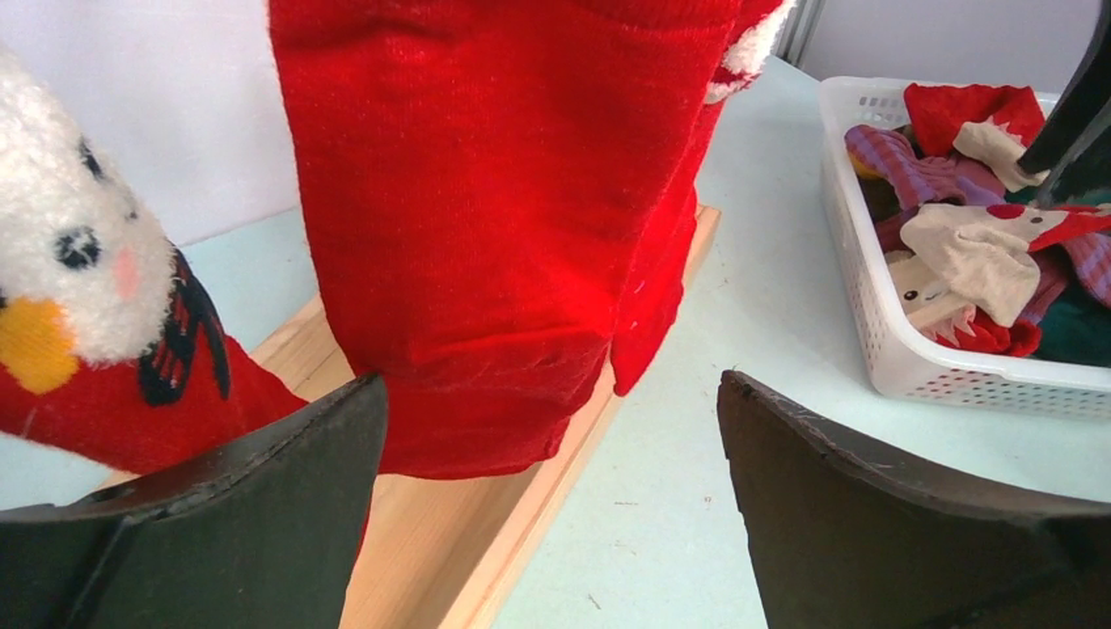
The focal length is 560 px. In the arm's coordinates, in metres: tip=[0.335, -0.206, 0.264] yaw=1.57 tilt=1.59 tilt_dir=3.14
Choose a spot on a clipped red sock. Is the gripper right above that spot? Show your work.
Clipped red sock: pixel (495, 117)
Where the gripper would land: (552, 383)
Gap right in the image ≈ -0.010 m
Gap up in the image ≈ 0.009 m
Image right, in the arm's axes = (cos(yaw), sin(yaw)) = (cos(1.57), sin(1.57)) = (0.001, 1.000)
Image up, in the arm's axes = (-sin(yaw), cos(yaw)) = (-1.000, 0.001)
Move = gap right · image right + gap up · image up = -0.010 · (0.001, 1.000) + 0.009 · (-1.000, 0.001) = (-0.009, -0.010) m
New position = tip + move = (0.335, -0.206) + (-0.009, -0.010) = (0.326, -0.216) m
Length of the move = √((-0.009)² + (-0.010)²) = 0.013 m
Lined up (within 0.02 m)? 0.013 < 0.02, so yes
